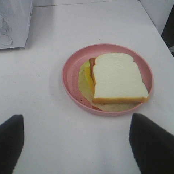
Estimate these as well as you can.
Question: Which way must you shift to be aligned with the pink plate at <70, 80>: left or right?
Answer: Aligning the TCP with the pink plate at <70, 80> requires a shift to the left.

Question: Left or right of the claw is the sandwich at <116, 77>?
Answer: To line up with the sandwich at <116, 77>, the gripper must shift right.

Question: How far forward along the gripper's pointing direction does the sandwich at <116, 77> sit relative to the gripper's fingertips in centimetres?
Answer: For the fingertips to be even with the sandwich at <116, 77>, the arm must advance 26.0 cm.

